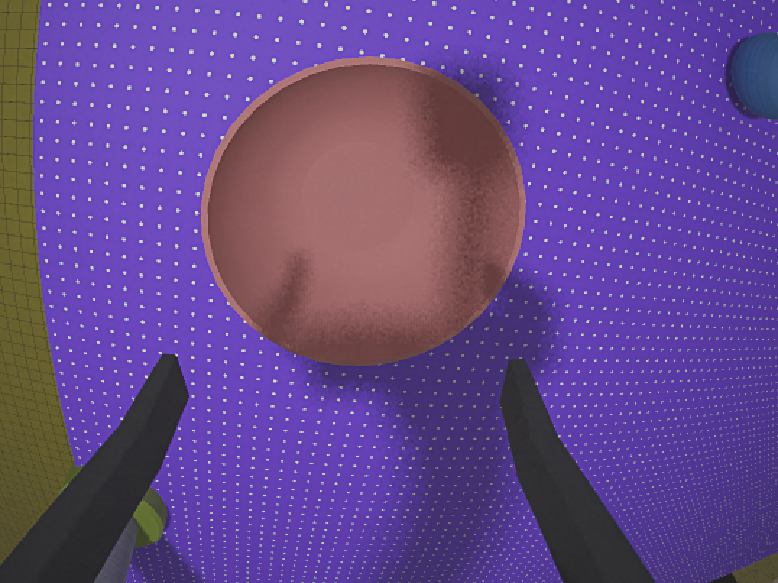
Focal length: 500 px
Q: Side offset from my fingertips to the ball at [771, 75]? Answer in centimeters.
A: right: 23.9 centimeters
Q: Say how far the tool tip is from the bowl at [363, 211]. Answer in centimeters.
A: 15.0 centimeters
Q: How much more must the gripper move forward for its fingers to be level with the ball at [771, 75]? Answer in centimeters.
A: 14.7 centimeters
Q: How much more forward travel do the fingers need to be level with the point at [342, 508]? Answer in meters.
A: 0.123 meters
